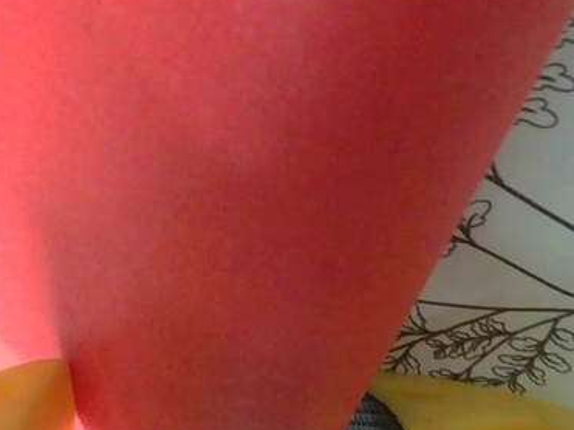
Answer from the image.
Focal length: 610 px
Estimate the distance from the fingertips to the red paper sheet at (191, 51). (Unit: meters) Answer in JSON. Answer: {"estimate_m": 0.055}
